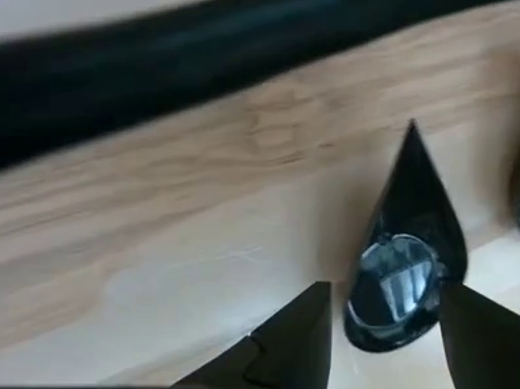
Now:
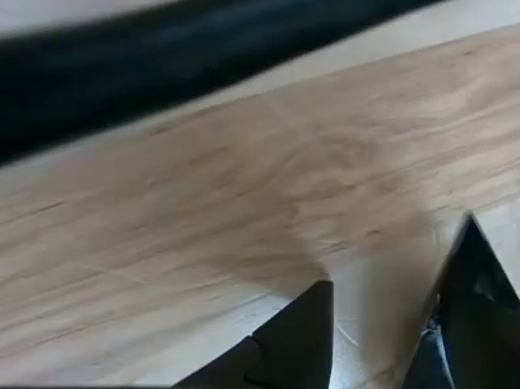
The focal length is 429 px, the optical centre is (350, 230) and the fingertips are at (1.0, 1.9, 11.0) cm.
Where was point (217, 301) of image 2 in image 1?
[185, 200]
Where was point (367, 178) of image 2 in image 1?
[319, 94]
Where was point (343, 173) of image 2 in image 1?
[298, 88]
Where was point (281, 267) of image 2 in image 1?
[243, 171]
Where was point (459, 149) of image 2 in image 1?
[400, 74]
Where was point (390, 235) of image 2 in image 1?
[341, 149]
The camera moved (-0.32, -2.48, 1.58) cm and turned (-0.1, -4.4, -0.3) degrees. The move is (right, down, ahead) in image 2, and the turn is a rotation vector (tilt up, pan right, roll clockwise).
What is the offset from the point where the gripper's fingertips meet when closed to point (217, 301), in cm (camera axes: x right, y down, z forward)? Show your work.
Match in image 1: (185, 200)
Lens distortion: small
Without the rotation = (185, 200) rotated by (0.1, 4.4, 0.3) degrees = (222, 199)
Disparity in y = 199 − 301 = -102 px
Pixels from centre = 199 − 230 = -31 px
Depth = (focal length × move down − pixels from centre × move ahead) / disparity = (429 × (-2.48) − (-31) × 1.58) / (-102) = (-1063.92 − (-48.98)) / (-102) = -1014.94 / (-102) = 10.0 cm
Right of the camera = (x − centre x) × depth / focal length = (217 − 350) × 10.0 / 429 = -3.1 cm
Down from the camera = (y − centre y) × depth / focal length = (301 − 230) × 10.0 / 429 = 1.7 cm
From the fingertips = (right, down, depth) − fingertips = (-3.1, 1.7, 10.0) − (1.0, 1.9, 11.0) = (-4.1, -0.2, -1.0) cm
Between the fingers? maybe
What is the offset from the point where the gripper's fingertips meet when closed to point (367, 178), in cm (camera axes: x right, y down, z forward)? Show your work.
Match in image 1: (319, 94)
Lens distortion: small
Without the rotation = (319, 94) rotated by (0.1, 4.4, 0.3) degrees = (353, 93)
Disparity in y = 93 − 178 = -85 px
Pixels from centre = 93 − 230 = -137 px
Depth = (focal length × move down − pixels from centre × move ahead) / disparity = (429 × (-2.48) − (-137) × 1.58) / (-85) = (-1063.92 − (-216.46)) / (-85) = -847.46 / (-85) = 10.0 cm
Right of the camera = (x − centre x) × depth / focal length = (367 − 350) × 10.0 / 429 = 0.4 cm
Down from the camera = (y − centre y) × depth / focal length = (178 − 230) × 10.0 / 429 = -1.2 cm
From the fingertips = (right, down, depth) − fingertips = (0.4, -1.2, 10.0) − (1.0, 1.9, 11.0) = (-0.6, -3.1, -1.0) cm
Between the fingers? no
